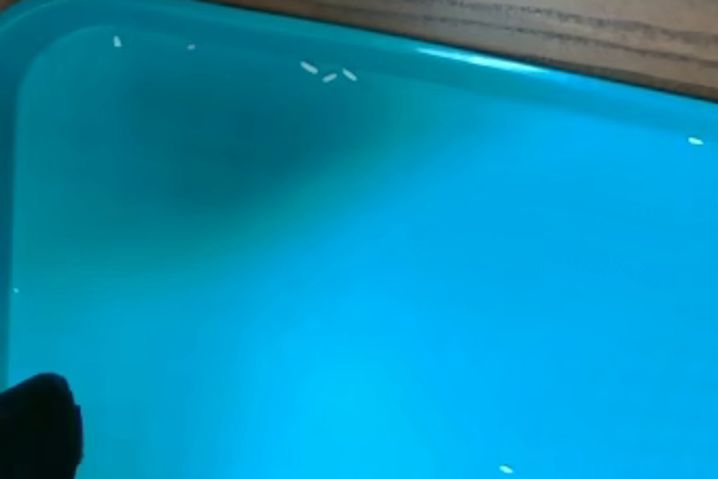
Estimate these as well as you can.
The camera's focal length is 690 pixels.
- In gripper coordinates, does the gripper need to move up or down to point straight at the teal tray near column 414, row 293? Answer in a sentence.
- You'd move down.
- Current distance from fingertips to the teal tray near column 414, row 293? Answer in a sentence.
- It's 7 in.
